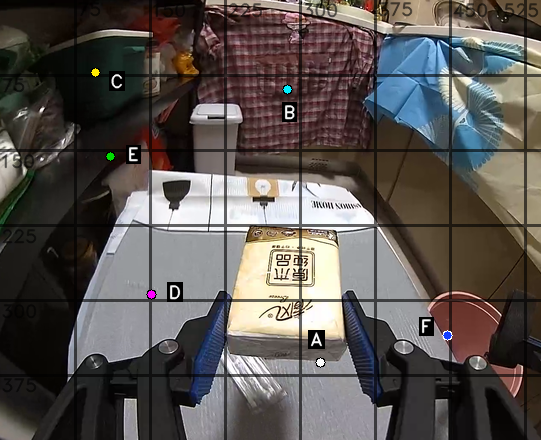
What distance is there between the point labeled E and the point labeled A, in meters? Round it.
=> 0.41
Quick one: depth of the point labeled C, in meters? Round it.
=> 0.31
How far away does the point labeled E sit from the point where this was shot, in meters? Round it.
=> 0.35
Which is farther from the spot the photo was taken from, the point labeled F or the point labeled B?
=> point labeled B
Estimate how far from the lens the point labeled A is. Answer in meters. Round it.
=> 0.25
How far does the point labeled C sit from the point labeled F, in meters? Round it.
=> 0.85
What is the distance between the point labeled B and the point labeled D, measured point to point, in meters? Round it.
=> 1.02
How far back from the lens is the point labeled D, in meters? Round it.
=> 0.30
